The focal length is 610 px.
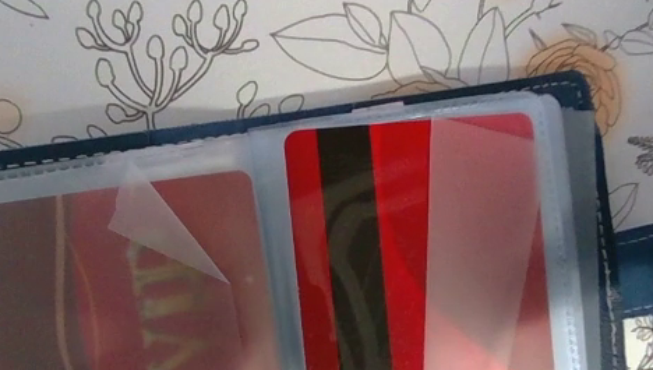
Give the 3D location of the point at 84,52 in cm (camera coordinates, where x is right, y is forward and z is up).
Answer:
(-4.9, 12.1, 2.7)

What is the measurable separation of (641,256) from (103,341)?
0.126m

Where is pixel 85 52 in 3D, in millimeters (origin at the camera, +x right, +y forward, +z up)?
(-48, 121, 27)

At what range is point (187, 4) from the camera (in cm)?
12.5

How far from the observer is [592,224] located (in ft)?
0.461

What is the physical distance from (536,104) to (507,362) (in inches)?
2.18

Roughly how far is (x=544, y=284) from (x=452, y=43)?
57 millimetres

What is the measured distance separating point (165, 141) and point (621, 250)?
11.1cm

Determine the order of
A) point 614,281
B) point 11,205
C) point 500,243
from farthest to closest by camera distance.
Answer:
point 614,281 > point 500,243 > point 11,205

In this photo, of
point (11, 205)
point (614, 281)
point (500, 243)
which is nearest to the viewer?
point (11, 205)

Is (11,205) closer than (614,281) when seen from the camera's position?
Yes

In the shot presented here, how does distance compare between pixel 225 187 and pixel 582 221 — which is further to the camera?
pixel 582 221

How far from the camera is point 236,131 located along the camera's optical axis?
0.128 meters

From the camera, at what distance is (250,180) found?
0.382 ft

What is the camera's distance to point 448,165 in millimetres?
124

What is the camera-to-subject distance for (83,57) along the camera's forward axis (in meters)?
0.120

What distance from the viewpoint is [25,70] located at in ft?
0.388

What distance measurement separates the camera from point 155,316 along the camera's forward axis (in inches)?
4.41

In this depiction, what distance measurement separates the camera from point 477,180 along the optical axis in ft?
0.411

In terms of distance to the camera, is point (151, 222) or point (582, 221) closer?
point (151, 222)

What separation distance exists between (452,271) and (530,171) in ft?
0.090

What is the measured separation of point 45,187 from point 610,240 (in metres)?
0.126

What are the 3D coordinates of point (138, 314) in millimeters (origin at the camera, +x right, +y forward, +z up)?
(-35, 111, -24)
